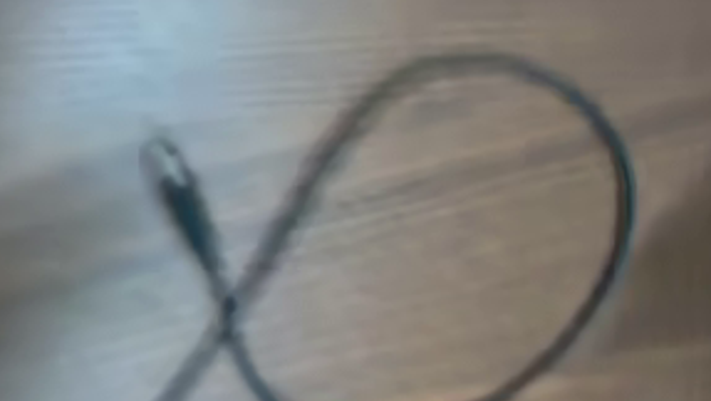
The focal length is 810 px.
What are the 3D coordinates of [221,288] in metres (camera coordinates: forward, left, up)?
(0.302, 0.051, -0.033)

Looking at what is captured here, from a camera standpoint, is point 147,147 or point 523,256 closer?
point 147,147

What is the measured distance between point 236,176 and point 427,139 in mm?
80

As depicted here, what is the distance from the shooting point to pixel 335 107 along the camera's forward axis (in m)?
0.313

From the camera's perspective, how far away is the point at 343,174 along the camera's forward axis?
317 mm

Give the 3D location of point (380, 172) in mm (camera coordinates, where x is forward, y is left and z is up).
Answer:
(324, -8, 11)

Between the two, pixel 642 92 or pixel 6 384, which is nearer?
pixel 6 384

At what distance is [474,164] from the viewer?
0.341m

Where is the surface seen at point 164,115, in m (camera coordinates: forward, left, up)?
(0.286, 0.069, 0.031)

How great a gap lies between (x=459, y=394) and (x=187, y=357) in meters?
0.122

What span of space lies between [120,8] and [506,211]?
17.7cm

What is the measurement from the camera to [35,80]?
26.6 centimetres

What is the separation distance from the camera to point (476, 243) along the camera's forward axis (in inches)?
13.63

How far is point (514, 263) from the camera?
0.355 m

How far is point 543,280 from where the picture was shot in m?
0.362

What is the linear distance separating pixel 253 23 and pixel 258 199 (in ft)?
0.213

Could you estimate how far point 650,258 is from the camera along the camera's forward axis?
384 millimetres

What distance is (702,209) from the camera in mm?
392

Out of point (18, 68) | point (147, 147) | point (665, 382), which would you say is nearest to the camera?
point (18, 68)

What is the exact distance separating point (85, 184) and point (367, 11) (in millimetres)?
125

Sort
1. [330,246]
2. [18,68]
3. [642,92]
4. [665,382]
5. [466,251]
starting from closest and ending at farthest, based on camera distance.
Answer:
[18,68]
[330,246]
[466,251]
[642,92]
[665,382]

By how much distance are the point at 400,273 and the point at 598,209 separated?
9.6 cm

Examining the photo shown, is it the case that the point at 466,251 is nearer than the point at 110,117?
No
